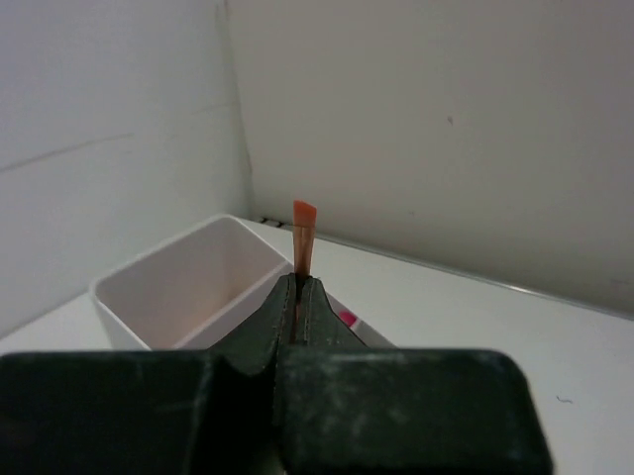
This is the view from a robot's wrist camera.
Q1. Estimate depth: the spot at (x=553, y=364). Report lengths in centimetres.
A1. 30 centimetres

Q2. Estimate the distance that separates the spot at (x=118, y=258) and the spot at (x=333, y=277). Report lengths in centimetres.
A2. 24 centimetres

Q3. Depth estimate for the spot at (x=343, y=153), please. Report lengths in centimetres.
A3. 49 centimetres

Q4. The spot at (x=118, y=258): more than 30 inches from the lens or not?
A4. Nope

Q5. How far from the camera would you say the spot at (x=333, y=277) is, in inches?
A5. 16 inches

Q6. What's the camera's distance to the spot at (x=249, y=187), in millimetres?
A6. 595 millimetres

